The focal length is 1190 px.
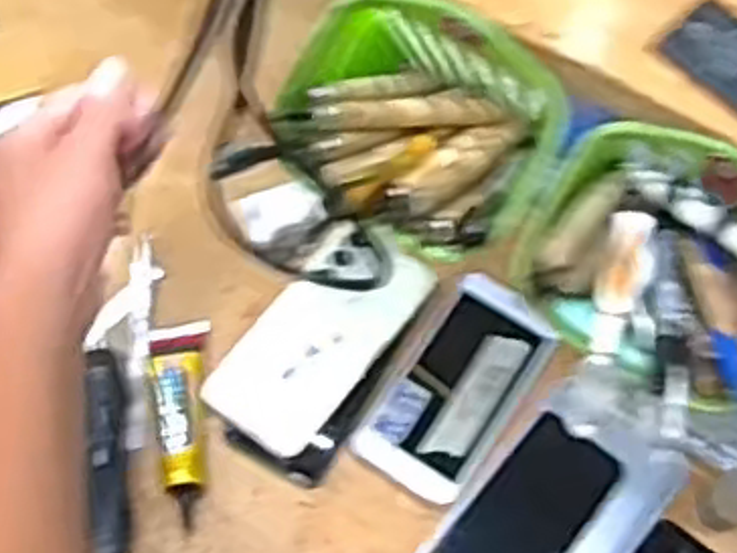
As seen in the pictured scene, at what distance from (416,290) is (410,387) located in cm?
6.7

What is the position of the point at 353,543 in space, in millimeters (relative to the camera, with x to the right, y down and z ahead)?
(-10, 171, 756)

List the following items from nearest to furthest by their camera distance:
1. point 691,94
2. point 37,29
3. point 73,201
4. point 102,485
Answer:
point 691,94 < point 73,201 < point 102,485 < point 37,29

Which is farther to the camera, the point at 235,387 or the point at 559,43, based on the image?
the point at 235,387

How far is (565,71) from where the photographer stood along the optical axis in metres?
0.455

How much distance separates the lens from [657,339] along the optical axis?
1.509 feet

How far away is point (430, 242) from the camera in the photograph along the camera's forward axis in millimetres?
474

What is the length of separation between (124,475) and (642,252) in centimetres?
40.0

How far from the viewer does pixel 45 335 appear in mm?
489

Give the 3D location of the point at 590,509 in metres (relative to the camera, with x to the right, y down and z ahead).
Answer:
(0.143, 0.151, 0.778)

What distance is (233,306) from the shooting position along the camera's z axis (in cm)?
80.5

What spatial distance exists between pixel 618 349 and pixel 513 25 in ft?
0.414

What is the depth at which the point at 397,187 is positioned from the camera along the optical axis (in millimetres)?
486

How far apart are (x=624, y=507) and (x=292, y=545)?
21.5cm

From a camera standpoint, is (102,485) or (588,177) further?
(102,485)

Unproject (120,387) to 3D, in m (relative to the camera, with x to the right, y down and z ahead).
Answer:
(-0.164, 0.074, 0.779)

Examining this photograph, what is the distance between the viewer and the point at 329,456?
772 mm

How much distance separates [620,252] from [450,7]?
0.384 feet

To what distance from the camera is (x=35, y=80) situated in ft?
2.853

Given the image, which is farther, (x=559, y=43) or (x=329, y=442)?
(x=329, y=442)

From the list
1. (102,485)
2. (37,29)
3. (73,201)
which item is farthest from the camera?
(37,29)

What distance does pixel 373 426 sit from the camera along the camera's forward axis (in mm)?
781

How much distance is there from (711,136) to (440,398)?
14.83 inches
